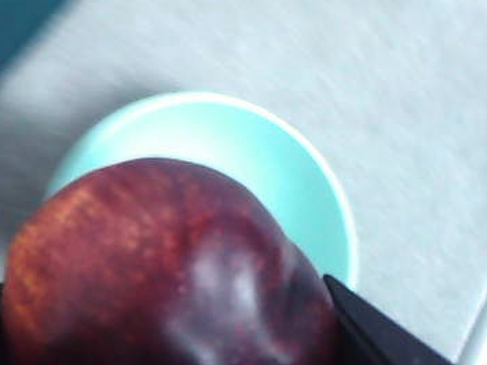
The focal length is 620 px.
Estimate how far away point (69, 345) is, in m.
0.10
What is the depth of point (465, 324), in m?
0.30
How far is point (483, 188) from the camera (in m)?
0.32
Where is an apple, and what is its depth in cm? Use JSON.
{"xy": [172, 328], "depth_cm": 9.2}
